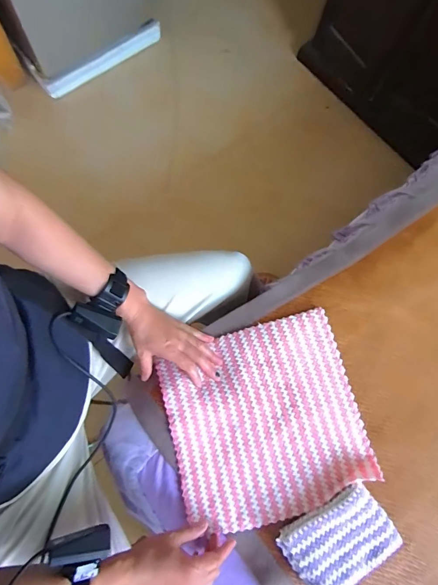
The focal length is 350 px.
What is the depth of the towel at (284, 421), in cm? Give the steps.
Edges: (175, 455), (354, 396)
Real size ~ 30.0 cm
Apparent size = sqrt((354 - 175)**2 + (455 - 396)**2) = 188 px
Distance from the camera = focal length * real size / apparent size = 350 * 30.0 / 188 = 55.9 cm
